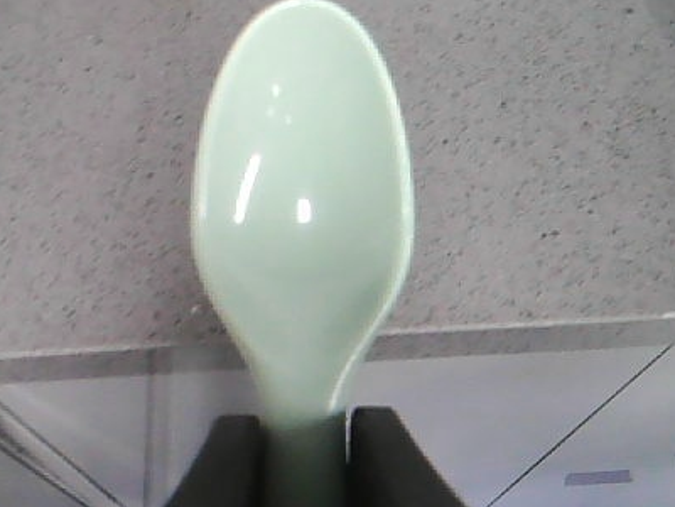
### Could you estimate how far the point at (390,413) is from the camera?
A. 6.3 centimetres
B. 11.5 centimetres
B

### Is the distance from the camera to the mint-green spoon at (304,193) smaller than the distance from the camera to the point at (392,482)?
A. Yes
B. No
B

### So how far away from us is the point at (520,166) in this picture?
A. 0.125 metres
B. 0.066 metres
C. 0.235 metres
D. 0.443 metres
D

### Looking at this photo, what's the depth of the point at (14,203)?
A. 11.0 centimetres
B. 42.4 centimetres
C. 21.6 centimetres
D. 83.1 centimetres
B

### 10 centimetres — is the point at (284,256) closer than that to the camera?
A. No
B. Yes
A

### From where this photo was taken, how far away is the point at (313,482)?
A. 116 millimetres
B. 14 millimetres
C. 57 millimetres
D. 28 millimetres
A

